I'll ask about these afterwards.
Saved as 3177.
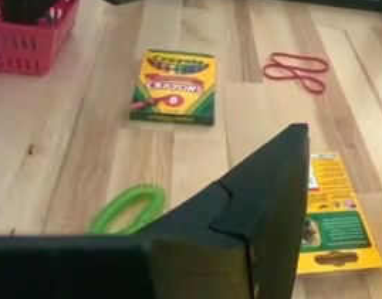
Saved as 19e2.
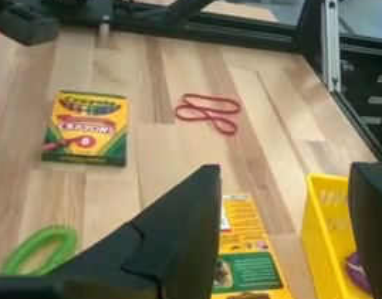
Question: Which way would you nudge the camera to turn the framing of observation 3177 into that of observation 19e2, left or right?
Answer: right

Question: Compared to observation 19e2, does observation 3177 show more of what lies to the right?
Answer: no

